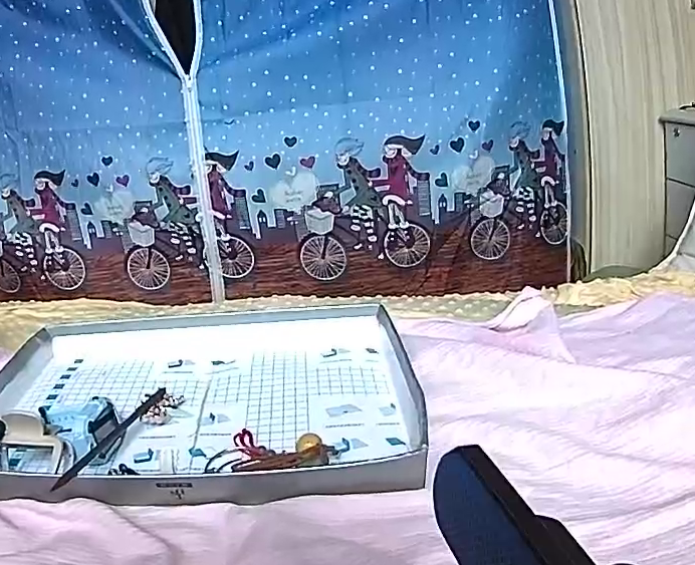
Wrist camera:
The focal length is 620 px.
Prompt: Work out which of the point at (447, 98) and the point at (104, 430) is closer to the camera.
Response: The point at (104, 430) is closer to the camera.

Prompt: Which is nearer to the camera, would you say: the point at (116, 312) or the point at (404, 11)?
Response: It looks like the point at (116, 312) is nearer.

Prompt: If you measured straight from the point at (91, 277) to the point at (404, 11) with a ruler, what would you get?
Response: Close to 0.857 meters.

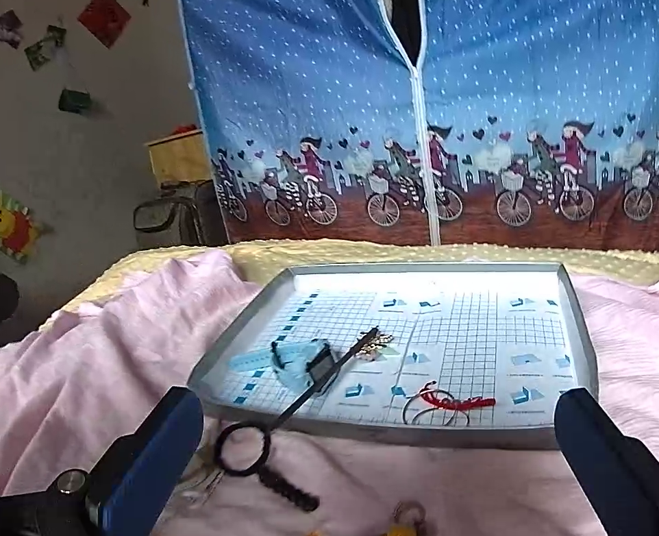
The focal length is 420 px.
Prompt: Work out which of the point at (322, 206) and the point at (135, 127) is closer to the camera.
Response: The point at (322, 206) is closer to the camera.

Prompt: Which is nearer to the camera, would you say: the point at (179, 104) or the point at (396, 93)?
Response: It looks like the point at (396, 93) is nearer.

Prompt: If you measured straight from the point at (179, 104) to the point at (135, 127) with a ruler, what would you get?
Response: Close to 0.406 meters.

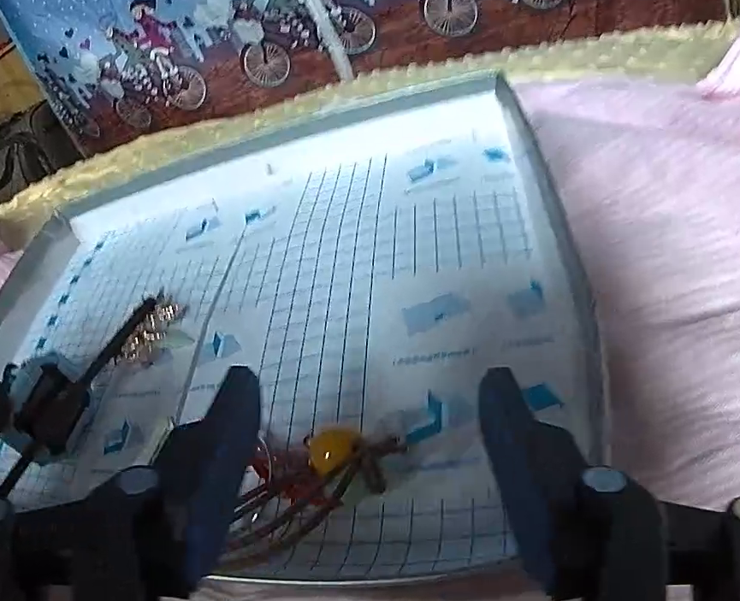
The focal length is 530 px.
Prompt: Work out which of the point at (305, 31) and the point at (488, 275) is closer to the camera.
Response: The point at (488, 275) is closer to the camera.

Prompt: Which is nearer to the camera, would you say: the point at (651, 175) or the point at (7, 460)?
Response: It looks like the point at (651, 175) is nearer.

Prompt: If you measured straight from the point at (371, 509) to the point at (606, 519) with a ruler, what would you get?
Response: Close to 0.101 meters.

